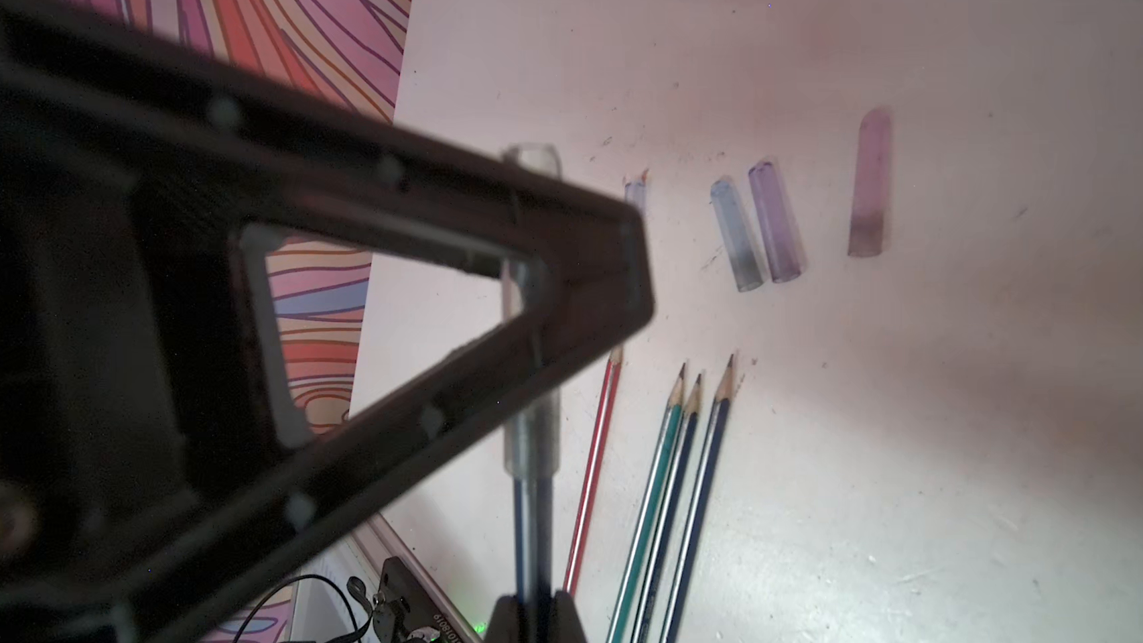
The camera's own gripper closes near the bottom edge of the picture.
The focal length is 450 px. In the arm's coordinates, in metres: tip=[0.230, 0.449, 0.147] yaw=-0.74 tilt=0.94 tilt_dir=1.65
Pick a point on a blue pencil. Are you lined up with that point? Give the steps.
Blue pencil: pixel (534, 530)
Where the gripper would land if lowered straight down: (767, 522)
Error right in the picture ≈ 0.009 m (measured in the arm's xy plane; from this camera angle, the point appears left of the landing spot)
Error up in the picture ≈ 0.019 m
Picture right, in the arm's axes = (cos(yaw), sin(yaw)) = (cos(-0.74), sin(-0.74)) = (0.738, -0.674)
Picture up, in the arm's axes = (-sin(yaw), cos(yaw)) = (0.674, 0.738)
Move = error right * picture right + error up * picture up = 0.009 * (0.738, -0.674) + 0.019 * (0.674, 0.738) = (0.019, 0.008) m
New position = tip + move = (0.230, 0.449) + (0.019, 0.008) = (0.249, 0.457) m
Distance to move = sqrt(0.019^2 + 0.008^2) = 0.021 m
Lined up (within 0.02 m)? 0.021 >= 0.02, so no
